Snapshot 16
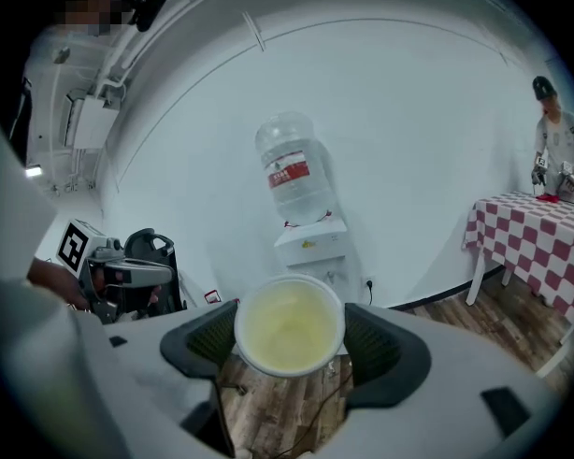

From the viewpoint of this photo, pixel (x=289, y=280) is 0.10 m away.
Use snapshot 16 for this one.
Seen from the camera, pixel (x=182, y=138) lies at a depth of 0.82 m.
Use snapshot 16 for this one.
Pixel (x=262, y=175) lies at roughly 0.76 m from the camera.
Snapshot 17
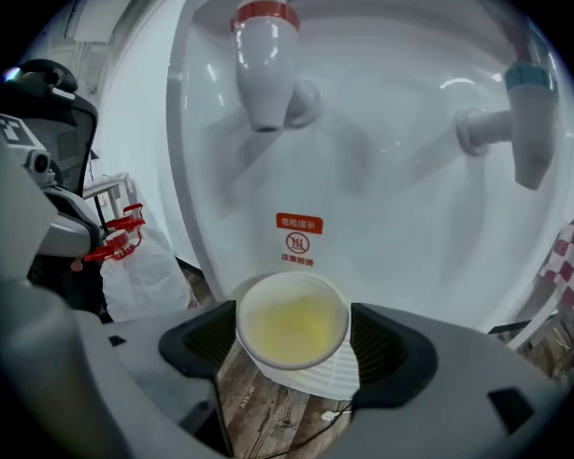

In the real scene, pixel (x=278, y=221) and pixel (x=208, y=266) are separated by 0.10 m, point to point.
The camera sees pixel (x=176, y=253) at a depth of 0.82 m.
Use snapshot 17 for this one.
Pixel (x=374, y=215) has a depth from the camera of 0.07 m.
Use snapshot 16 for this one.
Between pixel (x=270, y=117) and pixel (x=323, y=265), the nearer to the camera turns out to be pixel (x=323, y=265).
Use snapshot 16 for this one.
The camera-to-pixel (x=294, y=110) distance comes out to 0.61 m.
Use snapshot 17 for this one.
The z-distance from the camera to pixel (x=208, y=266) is 0.13 m.
